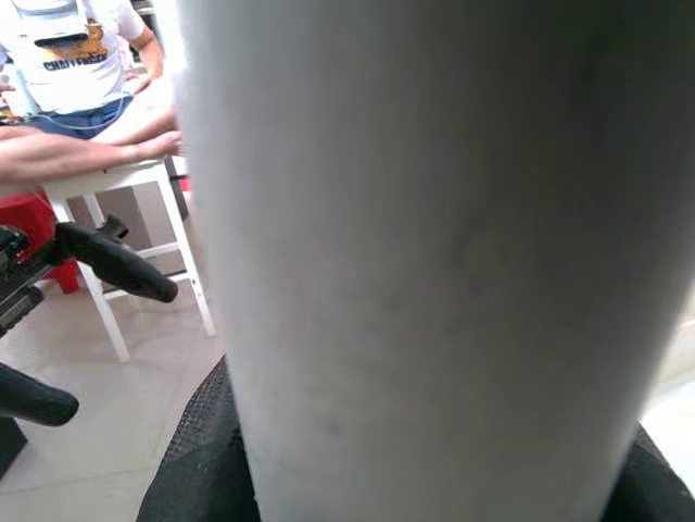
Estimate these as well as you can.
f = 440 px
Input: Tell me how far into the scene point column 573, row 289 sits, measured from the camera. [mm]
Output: 47 mm
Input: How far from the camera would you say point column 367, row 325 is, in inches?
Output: 2.0 in
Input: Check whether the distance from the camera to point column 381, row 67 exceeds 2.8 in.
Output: no
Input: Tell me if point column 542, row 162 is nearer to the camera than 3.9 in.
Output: yes
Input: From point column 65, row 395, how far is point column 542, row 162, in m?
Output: 0.256 m
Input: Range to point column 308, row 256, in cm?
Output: 4.8 cm
